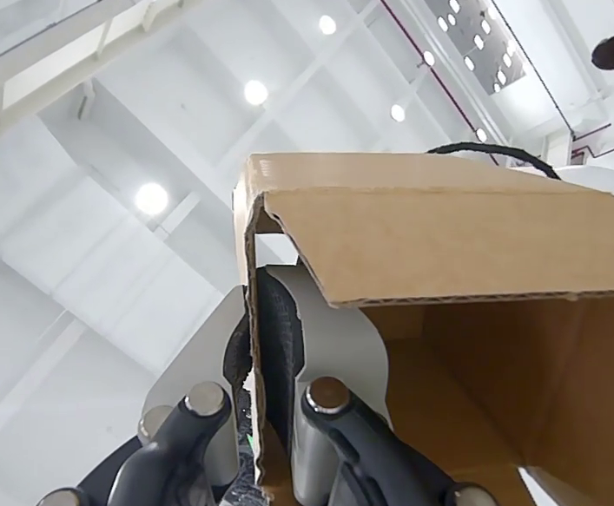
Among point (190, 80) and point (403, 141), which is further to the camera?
point (403, 141)

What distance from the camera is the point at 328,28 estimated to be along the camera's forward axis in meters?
5.783

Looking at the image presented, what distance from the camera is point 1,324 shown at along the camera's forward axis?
297.5 cm

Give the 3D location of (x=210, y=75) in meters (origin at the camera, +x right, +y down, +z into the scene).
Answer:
(-1.018, -1.780, 4.349)

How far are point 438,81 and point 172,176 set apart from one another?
17.591ft

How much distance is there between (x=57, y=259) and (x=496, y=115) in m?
7.488

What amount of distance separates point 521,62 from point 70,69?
679.9 centimetres

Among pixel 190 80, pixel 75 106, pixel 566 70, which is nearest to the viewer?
pixel 75 106

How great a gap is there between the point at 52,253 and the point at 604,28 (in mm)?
8045

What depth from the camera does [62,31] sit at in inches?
120.62

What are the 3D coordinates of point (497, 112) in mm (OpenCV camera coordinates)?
(3348, -2496, 7730)

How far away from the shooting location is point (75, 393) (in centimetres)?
309.3

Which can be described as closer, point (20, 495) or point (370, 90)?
point (20, 495)

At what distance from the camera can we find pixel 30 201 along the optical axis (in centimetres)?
289.2

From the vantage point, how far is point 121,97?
3546 millimetres

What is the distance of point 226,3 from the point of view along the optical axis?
4.833 m

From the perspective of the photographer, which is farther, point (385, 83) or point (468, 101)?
point (468, 101)

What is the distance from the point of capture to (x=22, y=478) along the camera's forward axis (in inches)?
107.74

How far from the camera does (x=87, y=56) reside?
3385mm

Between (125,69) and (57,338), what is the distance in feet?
7.932

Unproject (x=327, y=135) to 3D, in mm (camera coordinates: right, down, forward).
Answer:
(196, -1380, 5151)

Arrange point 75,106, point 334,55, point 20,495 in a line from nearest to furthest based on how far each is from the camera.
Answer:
point 20,495 < point 75,106 < point 334,55

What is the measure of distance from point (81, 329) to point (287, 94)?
331.4 centimetres
